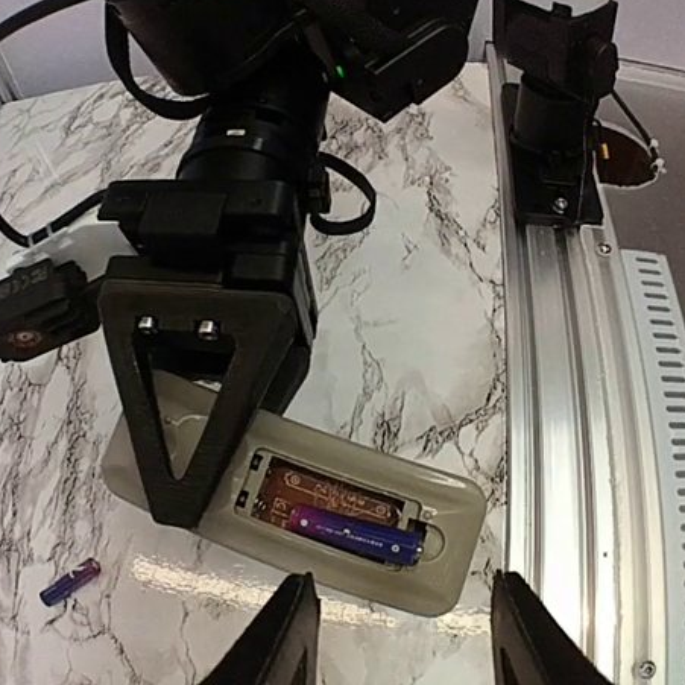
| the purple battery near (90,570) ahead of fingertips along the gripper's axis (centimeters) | 9 |
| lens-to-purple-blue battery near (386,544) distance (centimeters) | 14 |
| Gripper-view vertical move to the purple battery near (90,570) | down |
